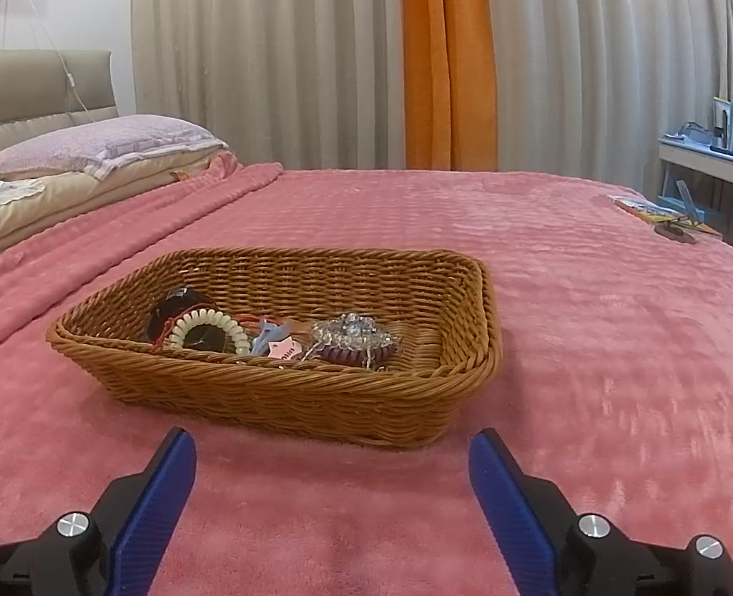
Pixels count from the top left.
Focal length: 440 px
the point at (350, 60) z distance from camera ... 72 inches
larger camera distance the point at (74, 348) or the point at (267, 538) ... the point at (74, 348)
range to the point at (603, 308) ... 15 inches
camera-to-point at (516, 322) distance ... 14 inches
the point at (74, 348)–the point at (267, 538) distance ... 6 inches
